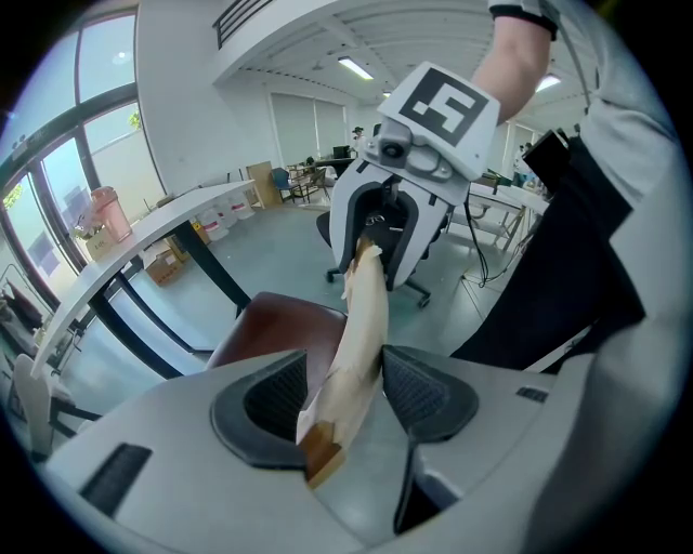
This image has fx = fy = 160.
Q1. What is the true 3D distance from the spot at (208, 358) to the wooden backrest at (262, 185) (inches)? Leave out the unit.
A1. 128.2

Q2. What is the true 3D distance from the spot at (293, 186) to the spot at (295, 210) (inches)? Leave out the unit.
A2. 52.7

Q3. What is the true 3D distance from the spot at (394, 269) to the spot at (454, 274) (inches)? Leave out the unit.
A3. 50.2

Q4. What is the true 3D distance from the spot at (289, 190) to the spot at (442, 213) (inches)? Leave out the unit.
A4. 165.5

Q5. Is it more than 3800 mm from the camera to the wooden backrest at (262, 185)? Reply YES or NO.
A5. NO

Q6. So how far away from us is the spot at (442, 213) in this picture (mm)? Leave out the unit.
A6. 126

